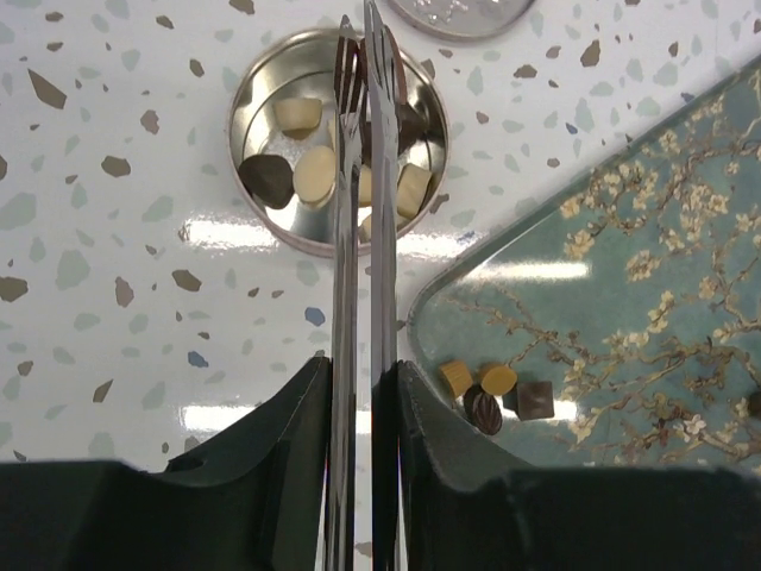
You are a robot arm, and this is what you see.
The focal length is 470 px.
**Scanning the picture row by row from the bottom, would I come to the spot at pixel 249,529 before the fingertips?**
yes

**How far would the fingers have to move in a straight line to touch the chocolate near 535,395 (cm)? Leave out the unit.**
22.0

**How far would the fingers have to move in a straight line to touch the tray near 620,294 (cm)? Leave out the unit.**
28.2

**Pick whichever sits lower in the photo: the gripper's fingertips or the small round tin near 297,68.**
the gripper's fingertips

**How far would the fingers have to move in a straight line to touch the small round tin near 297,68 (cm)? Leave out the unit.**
23.4

